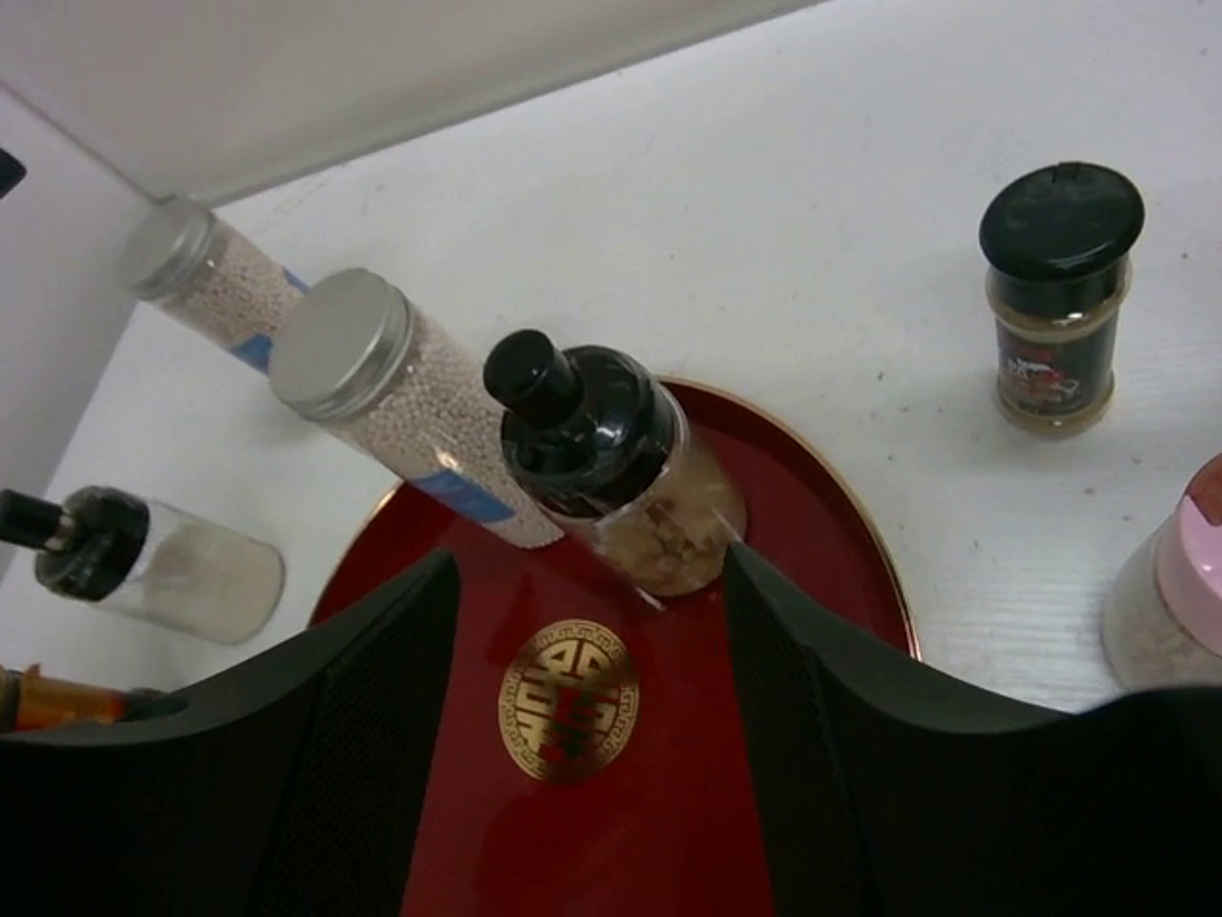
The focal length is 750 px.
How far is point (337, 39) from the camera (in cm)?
58.1
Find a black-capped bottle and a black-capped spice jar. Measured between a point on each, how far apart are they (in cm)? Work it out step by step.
Black-capped bottle: at (600, 444), depth ≈ 24.1 cm
Black-capped spice jar: at (1058, 234), depth ≈ 21.0 cm
Offset in the image plane ≈ 14.3 cm
Depth offset = 24.1 - 21.0 = 3.1 cm
Total distance = √(offset in the image plane² + depth offset²) = √(14.3² + 3.1²) = 14.6 cm
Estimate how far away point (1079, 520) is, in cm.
27.1
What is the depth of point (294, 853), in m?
0.074
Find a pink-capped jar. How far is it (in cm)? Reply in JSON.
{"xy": [1165, 600], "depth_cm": 18.6}
